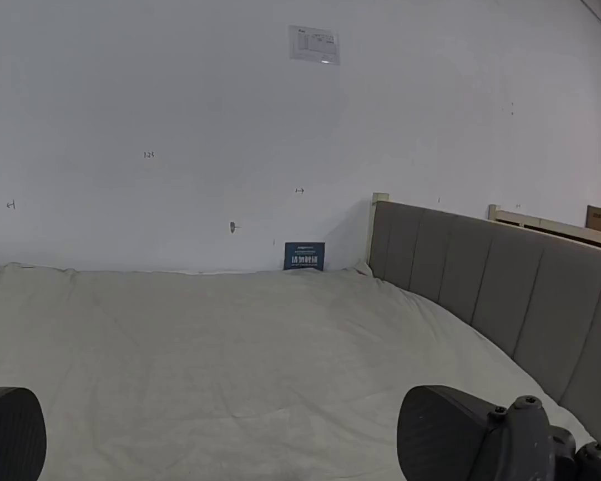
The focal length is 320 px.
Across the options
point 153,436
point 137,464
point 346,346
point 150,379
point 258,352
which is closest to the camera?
point 137,464

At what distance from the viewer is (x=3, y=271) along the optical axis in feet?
2.644

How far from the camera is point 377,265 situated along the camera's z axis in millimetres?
1245

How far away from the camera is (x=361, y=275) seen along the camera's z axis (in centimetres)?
125.4

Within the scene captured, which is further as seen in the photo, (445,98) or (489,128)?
(489,128)

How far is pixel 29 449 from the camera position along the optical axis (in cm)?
5.2

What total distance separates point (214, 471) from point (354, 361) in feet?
1.238

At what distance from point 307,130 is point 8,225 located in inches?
53.29

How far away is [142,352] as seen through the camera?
57.1cm

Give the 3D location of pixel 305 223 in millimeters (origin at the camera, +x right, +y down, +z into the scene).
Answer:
(22, -70, 1321)

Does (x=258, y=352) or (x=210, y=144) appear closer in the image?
(x=258, y=352)

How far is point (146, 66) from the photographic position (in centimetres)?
100.4

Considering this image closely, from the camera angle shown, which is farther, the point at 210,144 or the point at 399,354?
the point at 210,144

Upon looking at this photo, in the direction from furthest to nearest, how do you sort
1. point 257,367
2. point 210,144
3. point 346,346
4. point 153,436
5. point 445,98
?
1. point 445,98
2. point 210,144
3. point 346,346
4. point 257,367
5. point 153,436

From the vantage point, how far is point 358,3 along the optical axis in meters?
1.206

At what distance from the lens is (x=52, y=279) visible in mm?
850

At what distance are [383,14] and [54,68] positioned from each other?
1504mm

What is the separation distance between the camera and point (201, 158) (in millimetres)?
1145

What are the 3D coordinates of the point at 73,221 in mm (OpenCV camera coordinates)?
(-896, -74, 1027)

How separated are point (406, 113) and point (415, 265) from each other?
0.770 metres

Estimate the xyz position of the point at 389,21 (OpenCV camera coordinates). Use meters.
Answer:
(0.491, -1.028, 1.266)

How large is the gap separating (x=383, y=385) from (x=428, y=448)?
54.2 cm

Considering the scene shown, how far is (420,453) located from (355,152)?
1343 millimetres
